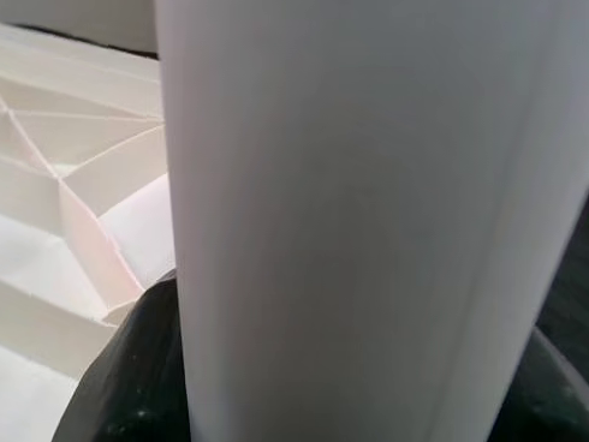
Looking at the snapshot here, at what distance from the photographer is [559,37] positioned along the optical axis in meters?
0.045

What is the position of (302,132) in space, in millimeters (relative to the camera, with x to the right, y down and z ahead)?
(1, -8, 47)

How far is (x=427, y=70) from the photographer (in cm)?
4.3

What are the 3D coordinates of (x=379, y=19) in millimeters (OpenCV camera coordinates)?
(7, -17, 42)

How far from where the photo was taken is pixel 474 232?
2.01 inches

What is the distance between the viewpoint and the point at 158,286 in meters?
0.072

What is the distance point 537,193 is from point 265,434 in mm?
39

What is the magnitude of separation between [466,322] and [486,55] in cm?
2.9

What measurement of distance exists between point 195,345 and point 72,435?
0.058 feet

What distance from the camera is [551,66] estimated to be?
46mm

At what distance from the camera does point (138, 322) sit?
0.065 metres

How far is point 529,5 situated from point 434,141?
0.043ft

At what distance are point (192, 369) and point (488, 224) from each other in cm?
3.7

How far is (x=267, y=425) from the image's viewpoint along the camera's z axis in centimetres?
5.4

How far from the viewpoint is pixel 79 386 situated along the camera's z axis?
60mm

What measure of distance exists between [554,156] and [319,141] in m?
0.024

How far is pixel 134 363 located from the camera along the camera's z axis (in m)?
0.058

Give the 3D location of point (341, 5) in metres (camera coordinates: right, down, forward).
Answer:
(0.004, -0.018, 0.042)
